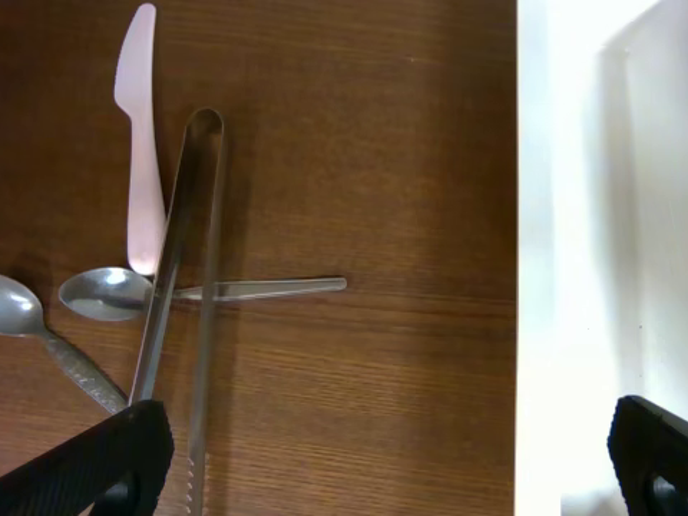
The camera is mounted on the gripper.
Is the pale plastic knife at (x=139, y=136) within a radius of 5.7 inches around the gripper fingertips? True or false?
false

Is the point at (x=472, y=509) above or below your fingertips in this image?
below

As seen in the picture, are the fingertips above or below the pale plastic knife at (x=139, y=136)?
below

